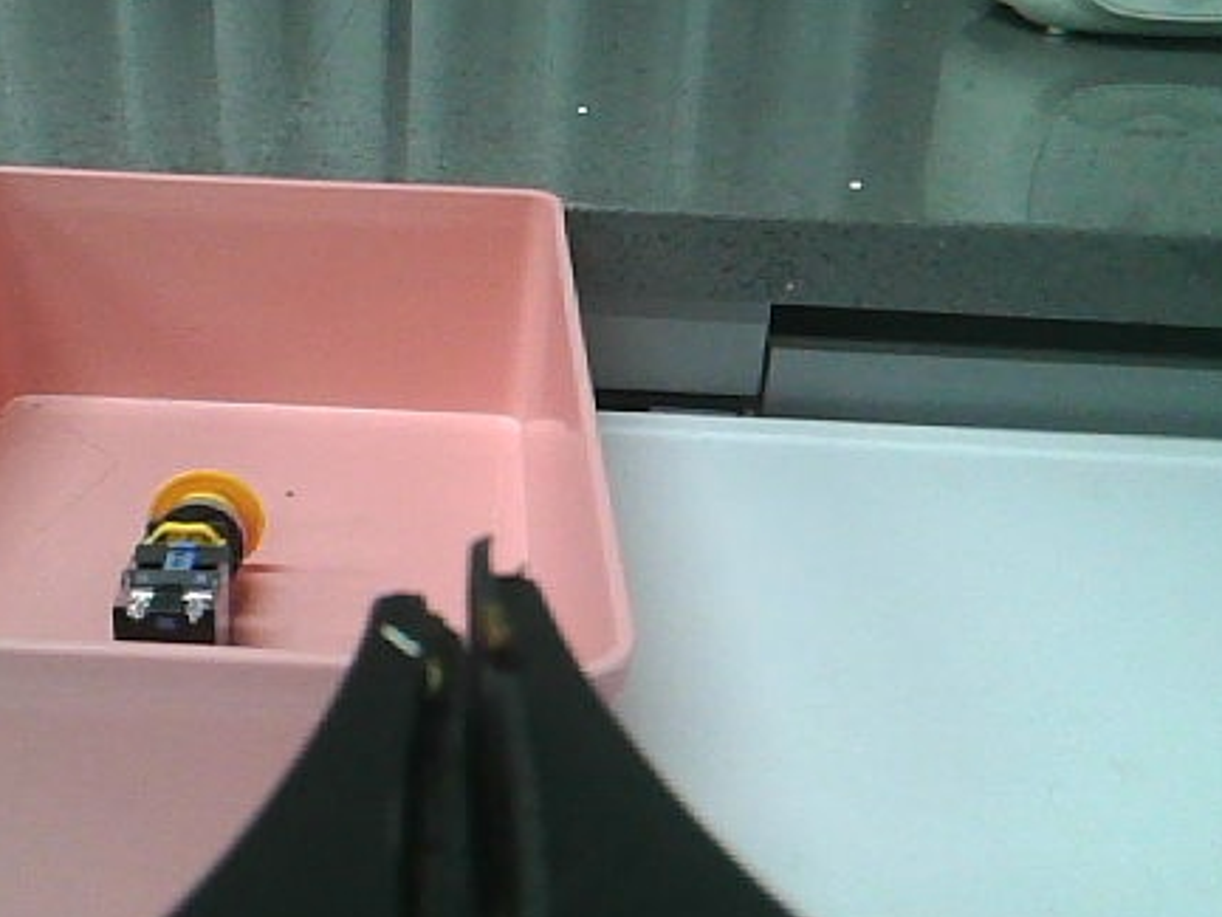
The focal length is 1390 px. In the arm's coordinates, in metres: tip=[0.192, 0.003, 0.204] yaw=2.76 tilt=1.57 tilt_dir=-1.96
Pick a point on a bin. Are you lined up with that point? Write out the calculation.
Bin: at (105, 802)
Where the gripper would land if it went straight down: below the image
Offset right in the image ~ -0.072 m
Offset up in the image ~ 0.141 m
Image right, in the arm's axes = (cos(yaw), sin(yaw)) = (cos(2.76), sin(2.76)) = (-0.928, 0.372)
Image up, in the arm's axes = (-sin(yaw), cos(yaw)) = (-0.372, -0.928)
Move = offset right * image right + offset up * image up = -0.072 * (-0.928, 0.372) + 0.141 * (-0.372, -0.928) = (0.014, -0.158) m
Target = tip + move = (0.192, 0.003) + (0.014, -0.158) = (0.206, -0.155) m
Distance to move = sqrt(0.014**2 + (-0.158)**2) = 0.159 m
Lined up (within 0.02 m)? 0.159 >= 0.02, so no
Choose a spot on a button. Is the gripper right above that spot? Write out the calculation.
Button: at (184, 557)
Where the gripper would land if it went straight down: below the image
Offset right in the image ~ -0.078 m
Offset up in the image ~ 0.268 m
Image right, in the arm's axes = (cos(yaw), sin(yaw)) = (cos(2.76), sin(2.76)) = (-0.928, 0.372)
Image up, in the arm's axes = (-sin(yaw), cos(yaw)) = (-0.372, -0.928)
Move = offset right * image right + offset up * image up = -0.078 * (-0.928, 0.372) + 0.268 * (-0.372, -0.928) = (-0.027, -0.278) m
Target = tip + move = (0.192, 0.003) + (-0.027, -0.278) = (0.165, -0.275) m
Distance to move = sqrt((-0.027)**2 + (-0.278)**2) = 0.279 m
Lined up (within 0.02 m)? 0.279 >= 0.02, so no
